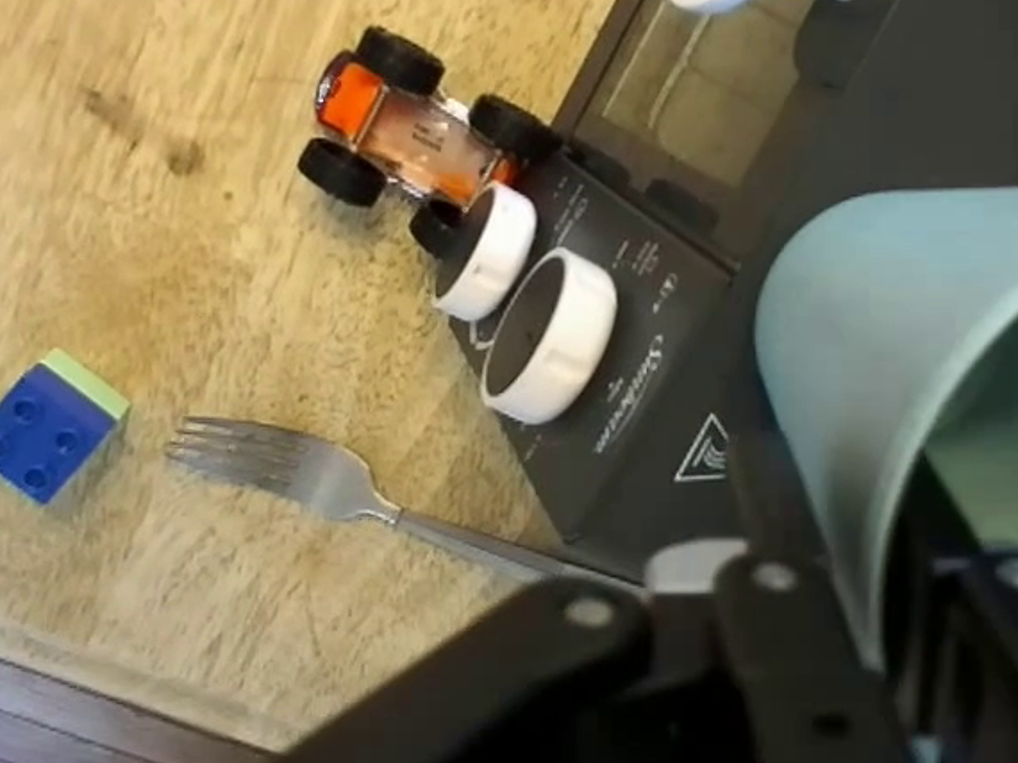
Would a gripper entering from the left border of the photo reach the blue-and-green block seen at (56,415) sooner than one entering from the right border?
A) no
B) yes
B
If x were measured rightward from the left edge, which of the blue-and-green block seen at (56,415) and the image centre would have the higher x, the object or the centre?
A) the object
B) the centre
B
